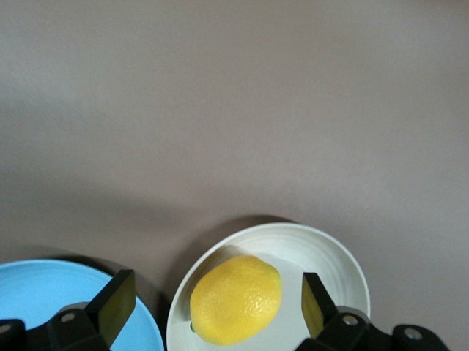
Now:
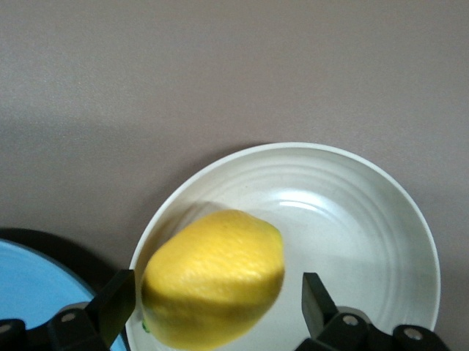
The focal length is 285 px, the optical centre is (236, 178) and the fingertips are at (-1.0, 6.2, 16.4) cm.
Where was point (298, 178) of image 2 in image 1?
[288, 242]
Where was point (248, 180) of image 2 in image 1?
[256, 240]
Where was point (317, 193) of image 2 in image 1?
[299, 252]
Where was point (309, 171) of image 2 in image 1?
[296, 238]
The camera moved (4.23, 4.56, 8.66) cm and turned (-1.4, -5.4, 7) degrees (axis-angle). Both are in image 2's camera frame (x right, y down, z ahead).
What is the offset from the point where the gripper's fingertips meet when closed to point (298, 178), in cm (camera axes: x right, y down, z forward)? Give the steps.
Match in image 1: (288, 242)
Lens distortion: small
Without the rotation = (288, 242) rotated by (1.4, 5.4, -7) degrees = (323, 228)
Parallax in y = 228 − 178 = 50 px
Pixels from centre = 228 − 178 = 50 px
Depth = (focal length × move down − pixels from centre × move ahead) / parallax = (285 × 4.56 − 50 × 8.66) / 50 = (1299.6 − 433) / 50 = 866.6 / 50 = 17.3 cm
Right of the camera = (x − centre x) × depth / focal length = (298 − 236) × 17.3 / 285 = 3.8 cm
Down from the camera = (y − centre y) × depth / focal length = (178 − 178) × 17.3 / 285 = 0.0 cm
Offset = (right, down, depth) − fingertips = (3.8, 0.0, 17.3) − (-1.0, 6.2, 16.4) = (4.8, -6.2, 0.9) cm
Is that point where the fingertips would close? no
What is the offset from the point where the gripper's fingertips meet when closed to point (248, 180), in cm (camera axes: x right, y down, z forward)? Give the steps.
Match in image 1: (256, 240)
Lens distortion: small
Without the rotation = (256, 240) rotated by (1.4, 5.4, -7) degrees = (290, 229)
Parallax in y = 229 − 180 = 49 px
Pixels from centre = 229 − 178 = 51 px
Depth = (focal length × move down − pixels from centre × move ahead) / parallax = (285 × 4.56 − 51 × 8.66) / 49 = (1299.6 − 441.66) / 49 = 857.94 / 49 = 17.5 cm
Right of the camera = (x − centre x) × depth / focal length = (248 − 236) × 17.5 / 285 = 0.7 cm
Down from the camera = (y − centre y) × depth / focal length = (180 − 178) × 17.5 / 285 = 0.1 cm
Offset = (right, down, depth) − fingertips = (0.7, 0.1, 17.5) − (-1.0, 6.2, 16.4) = (1.7, -6.1, 1.1) cm
Is that point where the fingertips would close? no
